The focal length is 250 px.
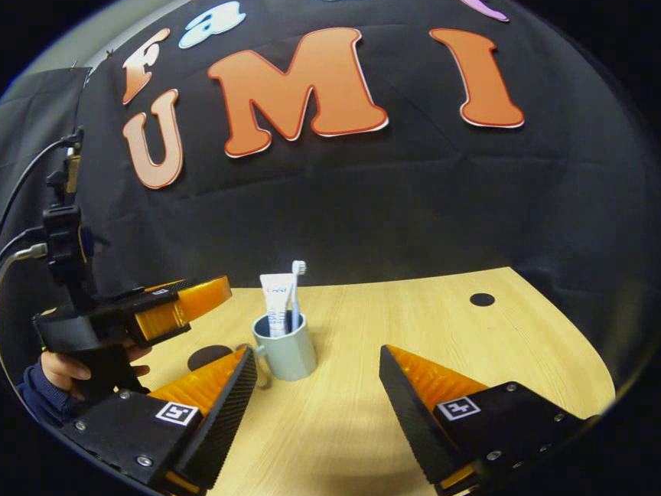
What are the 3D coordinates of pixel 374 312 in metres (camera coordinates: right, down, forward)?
(0.090, 0.143, 0.481)

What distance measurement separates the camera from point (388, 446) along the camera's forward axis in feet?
0.619

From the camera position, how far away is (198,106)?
446 millimetres

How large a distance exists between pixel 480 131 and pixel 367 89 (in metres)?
0.241

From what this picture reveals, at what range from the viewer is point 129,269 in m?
0.690

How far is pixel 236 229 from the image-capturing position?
22.64 inches

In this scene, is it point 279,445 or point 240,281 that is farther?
point 240,281

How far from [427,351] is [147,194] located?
793 millimetres

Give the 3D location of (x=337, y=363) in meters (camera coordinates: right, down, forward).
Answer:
(0.015, 0.201, 0.355)

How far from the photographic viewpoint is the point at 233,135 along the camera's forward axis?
0.471m

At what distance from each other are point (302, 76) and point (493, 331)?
0.632 metres

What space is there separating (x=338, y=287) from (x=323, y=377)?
298mm

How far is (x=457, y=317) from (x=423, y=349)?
0.362 ft

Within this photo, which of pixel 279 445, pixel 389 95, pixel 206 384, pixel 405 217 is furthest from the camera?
pixel 405 217

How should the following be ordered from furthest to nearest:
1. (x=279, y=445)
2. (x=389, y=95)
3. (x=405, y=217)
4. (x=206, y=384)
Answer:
1. (x=405, y=217)
2. (x=389, y=95)
3. (x=279, y=445)
4. (x=206, y=384)

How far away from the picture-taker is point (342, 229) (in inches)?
21.39

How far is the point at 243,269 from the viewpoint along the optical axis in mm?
626

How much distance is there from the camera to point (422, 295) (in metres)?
0.506

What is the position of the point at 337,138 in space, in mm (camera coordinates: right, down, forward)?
(19, -243, 455)

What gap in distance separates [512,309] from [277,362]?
1.413 ft

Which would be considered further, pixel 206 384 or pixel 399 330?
pixel 399 330

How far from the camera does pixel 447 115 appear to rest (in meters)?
0.393

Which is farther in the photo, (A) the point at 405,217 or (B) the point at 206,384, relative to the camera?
(A) the point at 405,217
